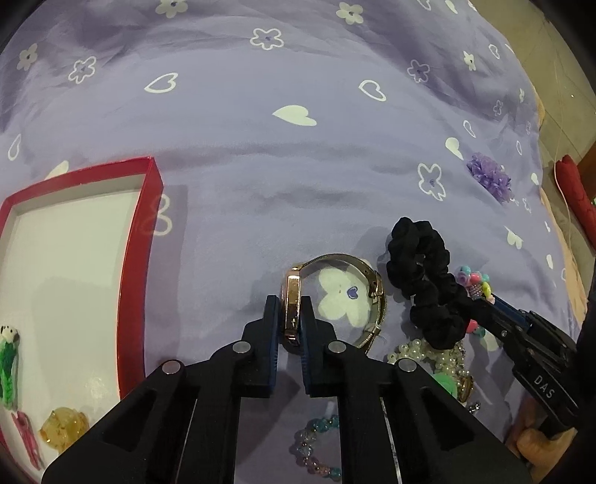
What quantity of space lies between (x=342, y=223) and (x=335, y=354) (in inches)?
3.60

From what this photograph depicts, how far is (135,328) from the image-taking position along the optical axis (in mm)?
93

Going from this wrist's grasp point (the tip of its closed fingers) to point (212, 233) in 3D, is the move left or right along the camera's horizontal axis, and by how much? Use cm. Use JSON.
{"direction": "left", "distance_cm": 4.5}

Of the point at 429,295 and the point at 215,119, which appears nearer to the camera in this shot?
the point at 429,295

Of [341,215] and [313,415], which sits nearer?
[313,415]

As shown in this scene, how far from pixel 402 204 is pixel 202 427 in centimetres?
18.3

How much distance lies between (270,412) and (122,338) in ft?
0.27

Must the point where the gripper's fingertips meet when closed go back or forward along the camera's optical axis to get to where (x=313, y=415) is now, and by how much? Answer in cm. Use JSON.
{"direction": "back", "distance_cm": 3.4}

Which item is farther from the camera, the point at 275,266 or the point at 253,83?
the point at 253,83

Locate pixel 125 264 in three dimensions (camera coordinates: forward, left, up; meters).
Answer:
(0.092, 0.079, -0.010)

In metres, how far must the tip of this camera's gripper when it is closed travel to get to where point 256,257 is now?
0.03

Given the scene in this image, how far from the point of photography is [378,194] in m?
0.16

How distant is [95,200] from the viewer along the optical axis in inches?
5.18

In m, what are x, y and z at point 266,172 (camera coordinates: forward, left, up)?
(0.153, 0.015, 0.050)

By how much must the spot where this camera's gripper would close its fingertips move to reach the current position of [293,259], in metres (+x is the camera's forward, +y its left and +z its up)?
(0.003, -0.004, 0.026)

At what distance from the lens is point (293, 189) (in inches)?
5.93

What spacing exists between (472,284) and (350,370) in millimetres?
145

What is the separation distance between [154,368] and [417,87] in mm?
450

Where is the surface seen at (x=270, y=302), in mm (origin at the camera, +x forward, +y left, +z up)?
(112, 8, -28)

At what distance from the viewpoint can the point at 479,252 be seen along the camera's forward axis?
16.0 cm

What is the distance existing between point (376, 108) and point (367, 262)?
7.58 inches

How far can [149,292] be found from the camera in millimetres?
114

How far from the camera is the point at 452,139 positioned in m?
0.25

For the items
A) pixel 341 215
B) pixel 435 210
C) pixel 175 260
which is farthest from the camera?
pixel 435 210

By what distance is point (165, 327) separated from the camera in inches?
4.21

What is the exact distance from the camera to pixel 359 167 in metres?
0.17

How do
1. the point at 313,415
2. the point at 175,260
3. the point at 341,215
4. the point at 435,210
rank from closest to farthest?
the point at 313,415, the point at 175,260, the point at 341,215, the point at 435,210
